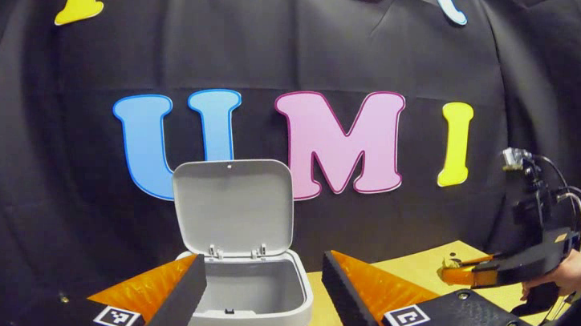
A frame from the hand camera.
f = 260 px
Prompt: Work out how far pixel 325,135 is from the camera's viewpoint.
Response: 64.8 cm.

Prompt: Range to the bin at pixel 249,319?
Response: 24.8 cm.

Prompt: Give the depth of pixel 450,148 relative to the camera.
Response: 70.6 cm.

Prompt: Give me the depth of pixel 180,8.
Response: 53.3 cm.

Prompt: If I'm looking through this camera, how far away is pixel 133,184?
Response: 59.2 cm.

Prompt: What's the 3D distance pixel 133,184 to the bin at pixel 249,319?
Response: 52.6 cm.

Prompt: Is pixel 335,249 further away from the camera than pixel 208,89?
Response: Yep.

